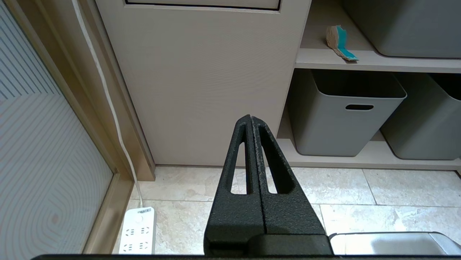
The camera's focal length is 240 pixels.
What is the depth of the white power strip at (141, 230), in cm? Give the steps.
Physical size ≈ 9.9 cm
Opposite edges: (122, 229), (155, 231)
Size in the image = sqrt((155 - 122)^2 + (231 - 229)^2) = 33 px
Depth = focal length * physical size / size in the image = 240 * 9.9 / 33 = 72.0 cm
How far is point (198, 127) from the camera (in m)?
0.706
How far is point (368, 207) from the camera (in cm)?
79.2
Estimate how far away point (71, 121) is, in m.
0.512
